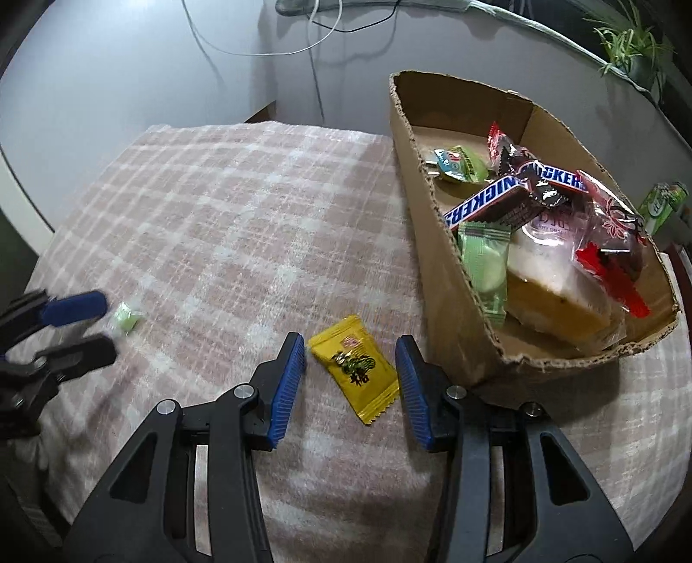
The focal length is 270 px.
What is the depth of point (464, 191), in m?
0.169
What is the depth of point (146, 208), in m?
0.181
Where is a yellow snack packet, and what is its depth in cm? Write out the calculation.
Pixel: (344, 348)
Edges: (337, 383), (380, 353)
Apparent size = sqrt((380 - 337)**2 + (383 - 353)**2) = 52 px
True size ~ 2.4 cm
Depth = focal length * true size / apparent size = 270 * 2.4 / 52 = 12.5 cm
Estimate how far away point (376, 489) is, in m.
0.084
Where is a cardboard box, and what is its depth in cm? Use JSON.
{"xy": [436, 110], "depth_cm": 21.7}
